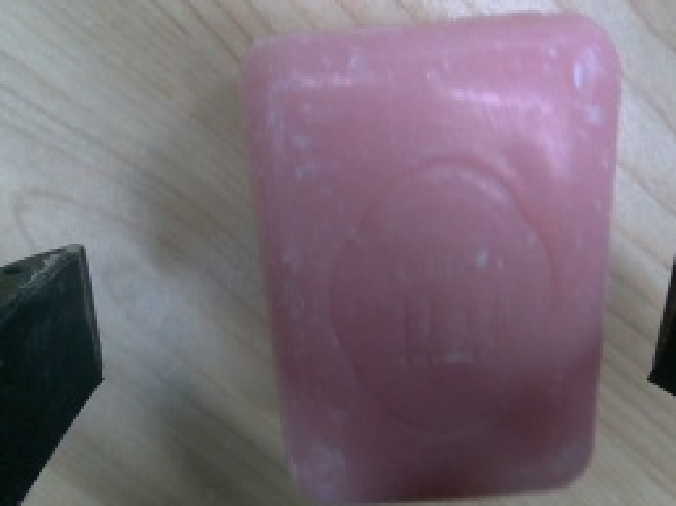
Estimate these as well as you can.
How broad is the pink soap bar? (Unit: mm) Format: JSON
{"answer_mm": 47}
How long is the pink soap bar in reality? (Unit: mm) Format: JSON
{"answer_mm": 71}
